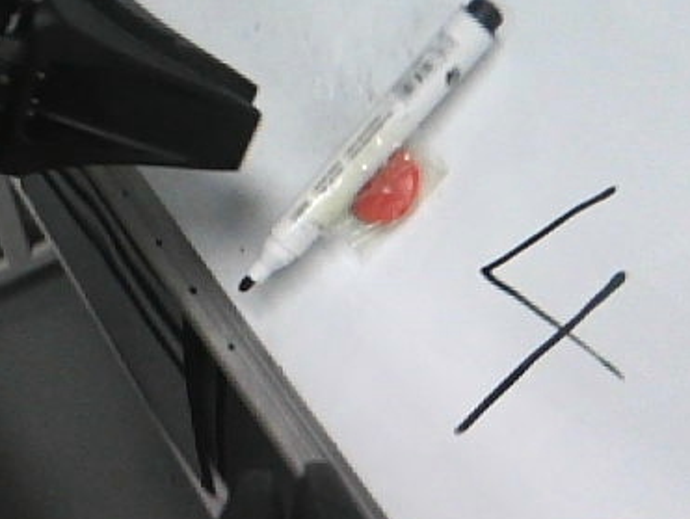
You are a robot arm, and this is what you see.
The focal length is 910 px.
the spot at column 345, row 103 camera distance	0.355 m.
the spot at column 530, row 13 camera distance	0.318 m.
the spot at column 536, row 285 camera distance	0.301 m.
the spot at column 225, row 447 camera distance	0.365 m.
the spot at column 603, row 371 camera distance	0.285 m.
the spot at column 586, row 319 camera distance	0.291 m.
